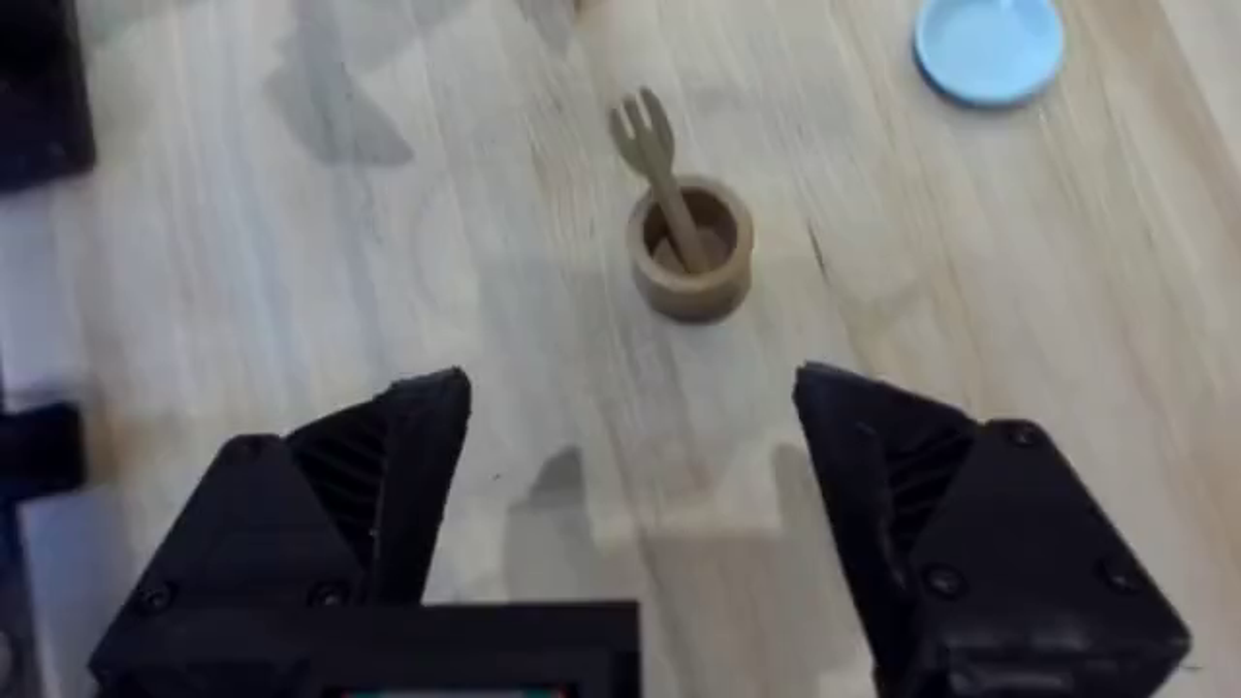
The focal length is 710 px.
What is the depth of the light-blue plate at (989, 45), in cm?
37.7
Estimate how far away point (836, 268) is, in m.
0.38
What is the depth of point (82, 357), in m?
0.39
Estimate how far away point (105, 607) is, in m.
0.37
